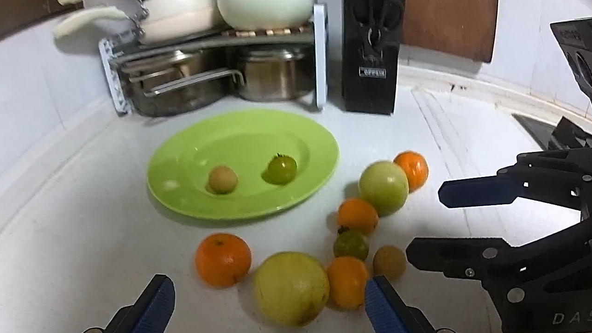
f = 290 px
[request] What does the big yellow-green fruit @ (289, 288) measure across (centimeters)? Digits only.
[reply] 4.7
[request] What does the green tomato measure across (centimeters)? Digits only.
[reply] 3.1
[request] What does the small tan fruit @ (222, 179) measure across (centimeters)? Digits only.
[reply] 3.0
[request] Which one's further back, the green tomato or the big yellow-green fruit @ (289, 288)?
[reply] green tomato
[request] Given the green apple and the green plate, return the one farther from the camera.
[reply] green plate
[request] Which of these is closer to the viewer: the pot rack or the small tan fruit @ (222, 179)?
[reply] small tan fruit
